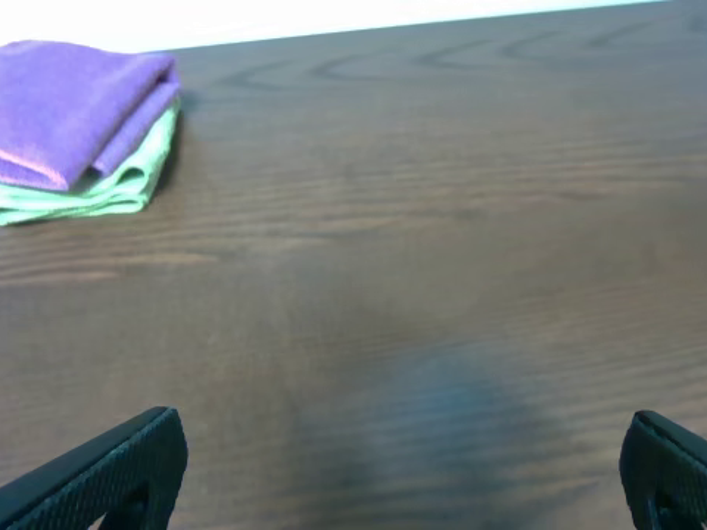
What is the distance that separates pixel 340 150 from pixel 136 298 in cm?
18.9

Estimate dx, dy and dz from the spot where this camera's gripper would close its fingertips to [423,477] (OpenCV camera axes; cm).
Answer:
(2.3, 6.2, 11.8)

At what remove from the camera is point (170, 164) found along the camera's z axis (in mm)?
397

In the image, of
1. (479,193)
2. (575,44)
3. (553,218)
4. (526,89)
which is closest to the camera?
(553,218)

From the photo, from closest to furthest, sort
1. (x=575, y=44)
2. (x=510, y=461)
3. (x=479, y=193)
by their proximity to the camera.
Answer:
(x=510, y=461) < (x=479, y=193) < (x=575, y=44)

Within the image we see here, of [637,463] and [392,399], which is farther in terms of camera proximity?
[392,399]

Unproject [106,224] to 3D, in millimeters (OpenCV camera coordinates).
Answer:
(-171, -28, 351)

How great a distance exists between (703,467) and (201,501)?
0.206 metres

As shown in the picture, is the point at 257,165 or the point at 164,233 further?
the point at 257,165

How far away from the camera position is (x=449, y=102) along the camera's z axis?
435 mm

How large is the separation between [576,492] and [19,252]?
0.364m

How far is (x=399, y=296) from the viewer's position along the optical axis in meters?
0.285

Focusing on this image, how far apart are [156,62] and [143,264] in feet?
0.607

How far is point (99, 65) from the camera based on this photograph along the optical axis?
392 millimetres

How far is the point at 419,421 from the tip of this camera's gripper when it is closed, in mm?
144

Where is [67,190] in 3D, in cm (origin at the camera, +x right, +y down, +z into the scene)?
(-19.4, -5.1, 34.5)

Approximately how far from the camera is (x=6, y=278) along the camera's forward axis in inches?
12.68

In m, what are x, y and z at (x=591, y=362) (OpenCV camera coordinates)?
(0.127, 0.052, 0.243)

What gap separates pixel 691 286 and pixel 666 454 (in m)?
0.249

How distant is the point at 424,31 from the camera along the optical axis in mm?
549

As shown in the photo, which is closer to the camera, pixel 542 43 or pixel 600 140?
pixel 600 140

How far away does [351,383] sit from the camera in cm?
24.9

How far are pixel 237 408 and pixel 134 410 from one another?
5.2 cm

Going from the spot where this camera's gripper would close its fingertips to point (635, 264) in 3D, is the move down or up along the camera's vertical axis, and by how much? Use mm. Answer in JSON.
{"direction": "up", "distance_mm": 34}

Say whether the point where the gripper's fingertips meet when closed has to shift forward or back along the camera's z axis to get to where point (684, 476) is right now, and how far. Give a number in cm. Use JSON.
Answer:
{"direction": "back", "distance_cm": 2.5}

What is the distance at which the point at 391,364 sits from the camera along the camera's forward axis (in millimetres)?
254

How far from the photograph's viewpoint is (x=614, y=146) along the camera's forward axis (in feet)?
1.218
